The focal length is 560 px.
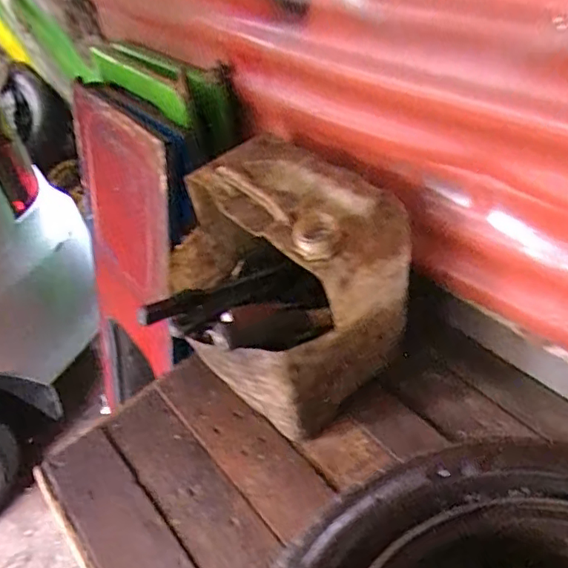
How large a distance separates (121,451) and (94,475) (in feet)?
0.155

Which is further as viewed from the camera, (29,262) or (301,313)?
(29,262)

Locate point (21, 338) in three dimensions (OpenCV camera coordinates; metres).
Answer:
(-0.667, 0.138, 1.414)

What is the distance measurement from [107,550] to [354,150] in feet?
2.062

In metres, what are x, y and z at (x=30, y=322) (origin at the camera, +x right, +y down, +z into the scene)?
(-0.638, 0.098, 1.405)

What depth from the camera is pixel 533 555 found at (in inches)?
21.31

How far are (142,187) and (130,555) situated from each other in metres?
0.555

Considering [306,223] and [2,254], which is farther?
[2,254]

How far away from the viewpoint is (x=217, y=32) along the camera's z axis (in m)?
0.890

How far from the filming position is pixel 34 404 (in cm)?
150.8

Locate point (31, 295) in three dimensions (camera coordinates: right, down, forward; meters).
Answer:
(-0.625, 0.028, 1.381)

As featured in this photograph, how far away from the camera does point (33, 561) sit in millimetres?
1436

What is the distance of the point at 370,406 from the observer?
853 millimetres

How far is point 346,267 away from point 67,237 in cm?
101.5

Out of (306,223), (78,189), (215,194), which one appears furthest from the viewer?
(78,189)

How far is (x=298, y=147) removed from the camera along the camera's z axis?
77.7 centimetres

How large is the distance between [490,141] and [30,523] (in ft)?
4.795

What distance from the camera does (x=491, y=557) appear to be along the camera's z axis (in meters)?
0.549

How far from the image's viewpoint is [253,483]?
762 millimetres

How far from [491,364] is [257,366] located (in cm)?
35.7

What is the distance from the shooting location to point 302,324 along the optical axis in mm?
776

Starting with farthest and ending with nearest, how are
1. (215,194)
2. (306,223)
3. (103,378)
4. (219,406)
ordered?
1. (103,378)
2. (219,406)
3. (215,194)
4. (306,223)

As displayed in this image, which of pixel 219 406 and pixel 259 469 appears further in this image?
pixel 219 406
